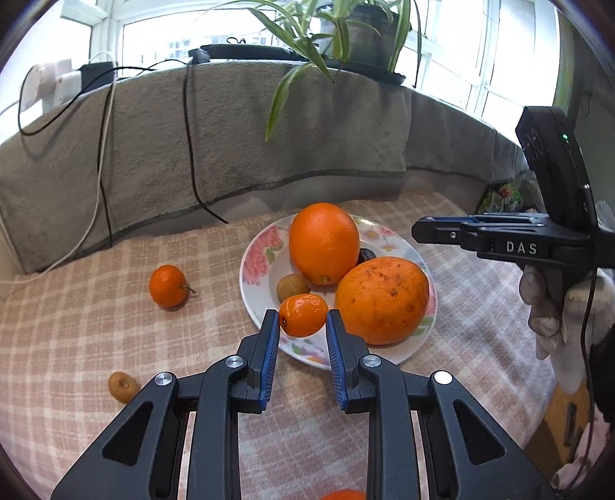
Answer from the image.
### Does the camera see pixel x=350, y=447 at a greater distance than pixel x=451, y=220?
No

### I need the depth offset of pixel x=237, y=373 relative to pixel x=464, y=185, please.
Around -17.8 inches, I think.

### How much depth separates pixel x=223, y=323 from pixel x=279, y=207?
Estimated 6.1 inches.

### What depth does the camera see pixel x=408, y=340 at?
Its depth is about 6.4 inches.

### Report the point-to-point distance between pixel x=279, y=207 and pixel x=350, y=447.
About 12.0 inches.

